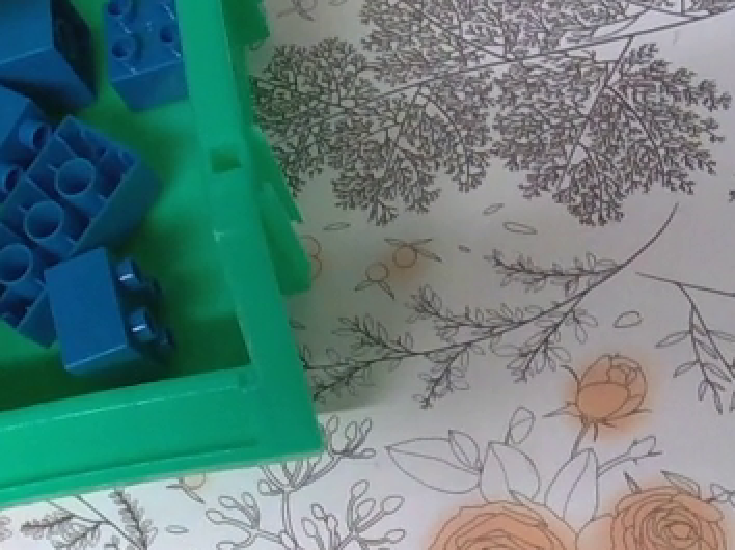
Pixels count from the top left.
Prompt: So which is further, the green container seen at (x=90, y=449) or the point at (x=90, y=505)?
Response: The point at (x=90, y=505) is more distant.

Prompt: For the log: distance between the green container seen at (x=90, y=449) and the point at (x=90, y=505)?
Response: 4.3 cm

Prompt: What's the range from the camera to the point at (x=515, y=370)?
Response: The camera is 22.6 cm from the point at (x=515, y=370).

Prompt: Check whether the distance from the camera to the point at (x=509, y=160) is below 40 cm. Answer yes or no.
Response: Yes

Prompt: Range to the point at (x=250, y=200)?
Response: I'd estimate 16.9 cm.

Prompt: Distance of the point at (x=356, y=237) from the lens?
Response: Maybe 24.7 cm.

